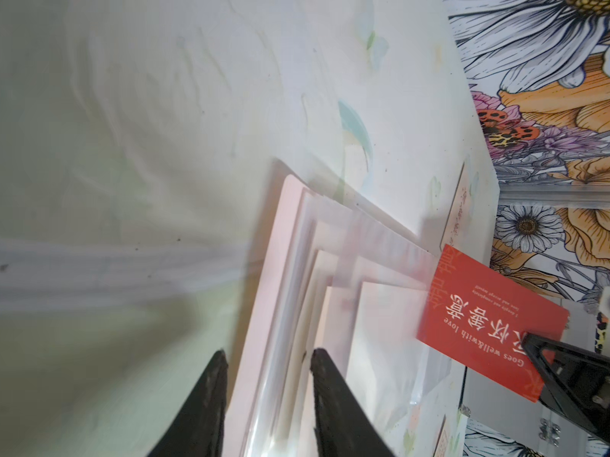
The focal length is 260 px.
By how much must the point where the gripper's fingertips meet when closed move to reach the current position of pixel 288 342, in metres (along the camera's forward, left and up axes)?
(0.036, -0.003, -0.006)

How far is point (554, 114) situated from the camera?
0.444 m

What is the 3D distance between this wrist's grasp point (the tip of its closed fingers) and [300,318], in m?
0.040

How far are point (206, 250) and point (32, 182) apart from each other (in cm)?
5.6

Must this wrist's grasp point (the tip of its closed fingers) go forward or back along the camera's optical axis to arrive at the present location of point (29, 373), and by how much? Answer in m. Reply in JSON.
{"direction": "back", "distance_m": 0.033}

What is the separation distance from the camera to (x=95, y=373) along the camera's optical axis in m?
0.075

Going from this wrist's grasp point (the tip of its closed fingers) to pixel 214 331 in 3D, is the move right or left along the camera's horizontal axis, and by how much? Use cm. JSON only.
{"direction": "left", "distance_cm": 2.7}

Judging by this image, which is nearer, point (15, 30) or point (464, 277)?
point (15, 30)

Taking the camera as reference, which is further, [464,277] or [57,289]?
[464,277]

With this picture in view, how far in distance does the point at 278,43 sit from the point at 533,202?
2.746 ft

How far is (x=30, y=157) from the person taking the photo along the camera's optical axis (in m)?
0.058

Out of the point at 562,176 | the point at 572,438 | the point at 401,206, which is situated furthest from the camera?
the point at 562,176

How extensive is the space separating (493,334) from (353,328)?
0.197 metres

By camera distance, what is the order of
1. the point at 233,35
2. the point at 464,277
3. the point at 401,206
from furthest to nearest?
the point at 464,277 > the point at 401,206 > the point at 233,35

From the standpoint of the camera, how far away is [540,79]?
14.98 inches

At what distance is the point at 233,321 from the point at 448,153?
342 mm

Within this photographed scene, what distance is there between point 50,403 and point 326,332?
116 mm

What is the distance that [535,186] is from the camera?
2.303 ft

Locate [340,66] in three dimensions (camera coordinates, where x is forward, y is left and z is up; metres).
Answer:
(0.157, -0.020, 0.092)

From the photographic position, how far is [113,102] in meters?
0.071

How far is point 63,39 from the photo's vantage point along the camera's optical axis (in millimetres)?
60

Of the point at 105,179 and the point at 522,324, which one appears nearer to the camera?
the point at 105,179

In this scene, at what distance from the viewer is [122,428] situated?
83 mm

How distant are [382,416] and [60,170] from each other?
250 millimetres

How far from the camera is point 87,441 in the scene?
0.246ft

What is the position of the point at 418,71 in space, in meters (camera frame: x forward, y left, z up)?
(0.249, -0.103, 0.137)

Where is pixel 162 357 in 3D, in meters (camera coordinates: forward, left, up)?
(0.091, 0.054, -0.045)
